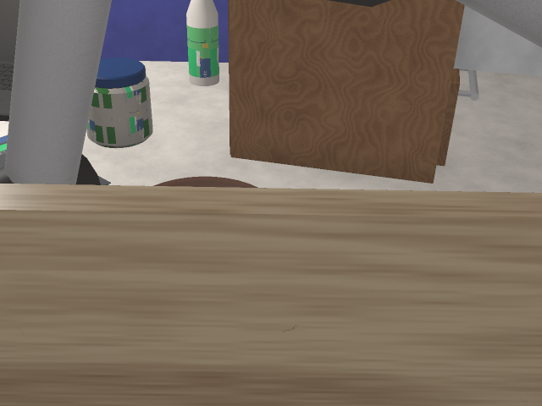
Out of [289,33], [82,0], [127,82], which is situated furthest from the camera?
[127,82]

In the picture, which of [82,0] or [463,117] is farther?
[463,117]

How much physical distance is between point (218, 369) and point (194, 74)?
0.829 metres

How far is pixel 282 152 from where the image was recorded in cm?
81.9

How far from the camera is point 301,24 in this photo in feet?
2.397

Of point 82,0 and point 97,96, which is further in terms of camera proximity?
point 97,96

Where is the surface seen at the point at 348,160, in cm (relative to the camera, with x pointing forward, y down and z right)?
(80.3, -5.4, 9.7)

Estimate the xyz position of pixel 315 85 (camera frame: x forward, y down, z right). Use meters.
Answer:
(0.764, -0.140, 0.053)

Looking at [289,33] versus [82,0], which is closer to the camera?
[82,0]

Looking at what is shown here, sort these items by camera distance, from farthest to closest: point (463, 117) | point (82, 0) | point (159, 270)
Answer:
point (463, 117) > point (82, 0) > point (159, 270)

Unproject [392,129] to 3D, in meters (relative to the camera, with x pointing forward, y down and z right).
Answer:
(0.769, -0.088, 0.146)

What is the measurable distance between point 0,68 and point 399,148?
0.696m

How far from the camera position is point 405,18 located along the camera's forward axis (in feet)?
2.298

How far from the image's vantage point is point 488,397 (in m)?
0.293

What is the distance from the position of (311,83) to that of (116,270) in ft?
1.796

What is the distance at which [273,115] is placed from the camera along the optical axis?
2.612ft

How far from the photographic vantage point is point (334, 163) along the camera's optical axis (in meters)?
0.810

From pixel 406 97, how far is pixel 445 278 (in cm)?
51.8

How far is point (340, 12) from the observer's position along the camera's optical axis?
0.714 meters

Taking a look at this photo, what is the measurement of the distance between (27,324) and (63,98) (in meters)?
0.113

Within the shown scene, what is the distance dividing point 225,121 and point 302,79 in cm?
20.7

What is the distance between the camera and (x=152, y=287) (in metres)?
0.259

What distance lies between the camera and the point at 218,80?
3.534 feet
